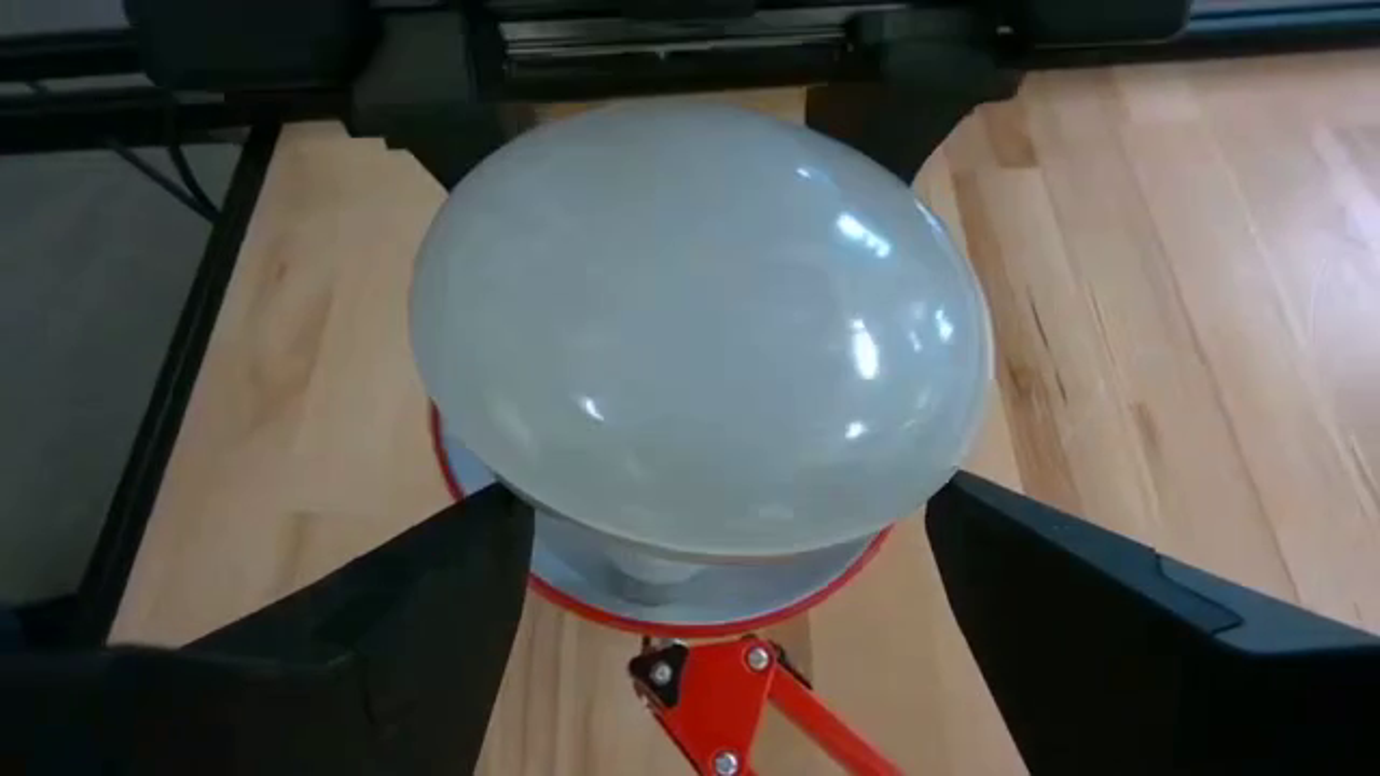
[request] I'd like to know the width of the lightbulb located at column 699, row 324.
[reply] 8.0 centimeters
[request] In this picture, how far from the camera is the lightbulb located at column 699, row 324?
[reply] 8.7 centimeters
